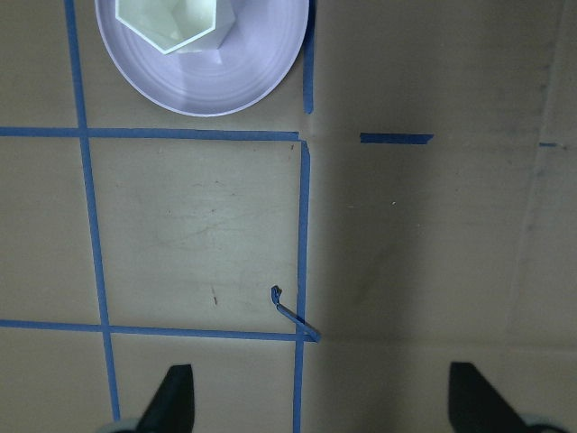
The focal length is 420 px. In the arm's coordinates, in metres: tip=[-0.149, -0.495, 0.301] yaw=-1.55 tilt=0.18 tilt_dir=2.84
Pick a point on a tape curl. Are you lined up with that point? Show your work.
Tape curl: at (293, 316)
Spot straight below the gripper: (318, 193)
Gap right in the picture ≈ -0.028 m
Gap up in the picture ≈ -0.149 m
Picture right, in the arm's axes = (cos(yaw), sin(yaw)) = (cos(-1.55), sin(-1.55)) = (0.021, -1.000)
Picture up, in the arm's axes = (-sin(yaw), cos(yaw)) = (1.000, 0.021)
Move = gap right × picture right + gap up × picture up = -0.028 × (0.021, -1.000) + (-0.149) × (1.000, 0.021) = (-0.150, 0.025) m
New position = tip + move = (-0.149, -0.495) + (-0.150, 0.025) = (-0.299, -0.470) m
Distance to move = √((-0.150)² + 0.025²) = 0.152 m
Lined up (within 0.02 m)? 0.152 ≥ 0.02, so no
